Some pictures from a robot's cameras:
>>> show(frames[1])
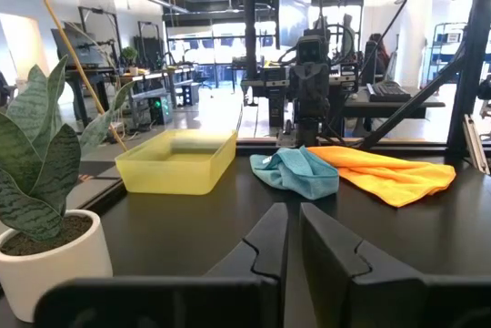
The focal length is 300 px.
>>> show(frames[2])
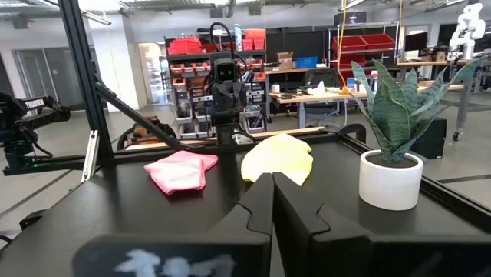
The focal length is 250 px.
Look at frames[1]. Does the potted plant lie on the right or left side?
Left.
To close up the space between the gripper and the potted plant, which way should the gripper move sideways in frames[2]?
Right.
